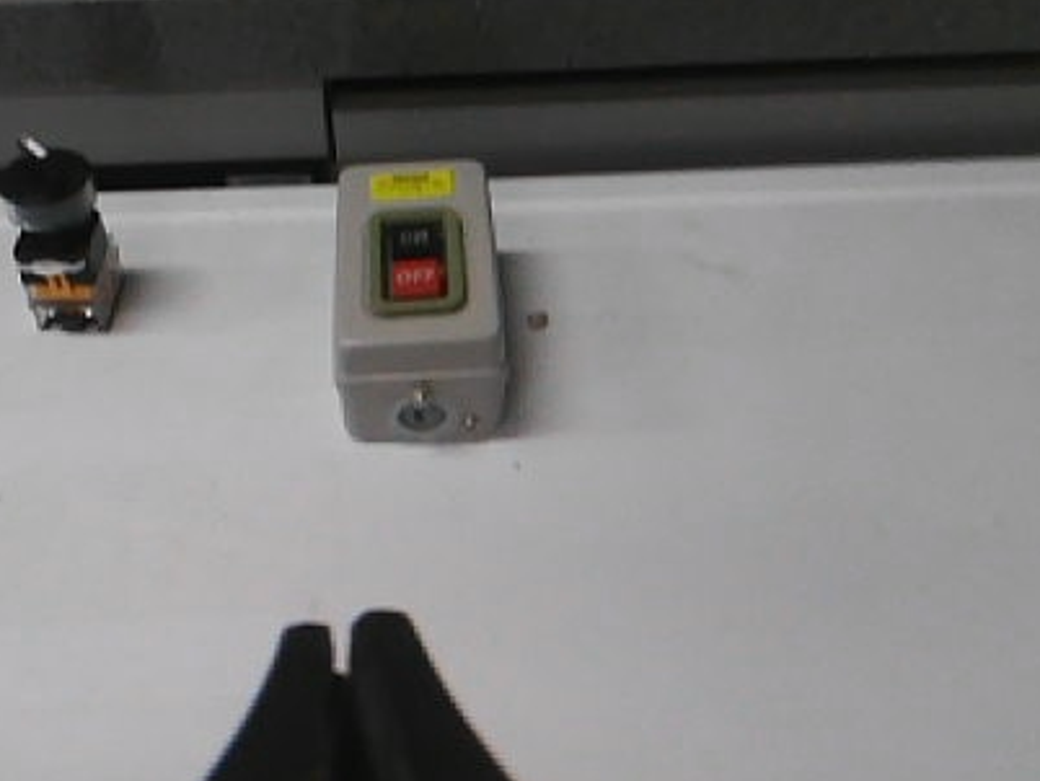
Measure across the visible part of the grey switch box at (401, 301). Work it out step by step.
Real size: about 5.6 cm
Opposite edges: (335, 301), (500, 301)
Size in pixels = 500 - 335 = 165 px
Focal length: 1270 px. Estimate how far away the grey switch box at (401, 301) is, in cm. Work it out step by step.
Depth = focal length * real size / size in pixels = 1270 * 5.6 / 165 = 43.1 cm
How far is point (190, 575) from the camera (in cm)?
41.6
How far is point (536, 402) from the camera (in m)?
0.460
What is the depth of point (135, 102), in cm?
54.8
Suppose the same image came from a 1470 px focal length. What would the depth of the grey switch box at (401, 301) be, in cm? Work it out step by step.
Depth = focal length * real size / size in pixels = 1470 * 5.6 / 165 = 49.9 cm
